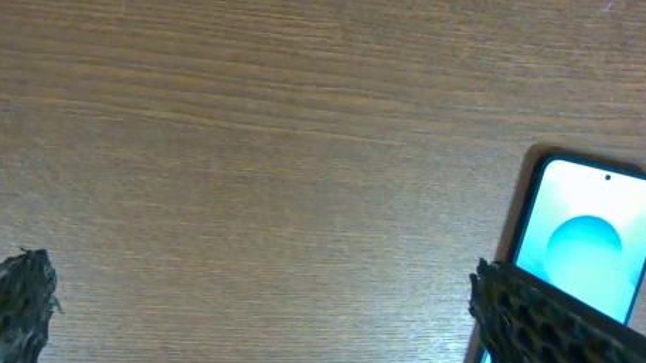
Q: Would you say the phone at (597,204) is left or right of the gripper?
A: right
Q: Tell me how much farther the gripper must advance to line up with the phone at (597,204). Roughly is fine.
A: about 5 inches
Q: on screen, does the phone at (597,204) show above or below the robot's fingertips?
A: above
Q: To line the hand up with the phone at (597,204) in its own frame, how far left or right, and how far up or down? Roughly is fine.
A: right 7 inches, down 3 inches
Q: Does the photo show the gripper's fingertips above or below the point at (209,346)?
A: above
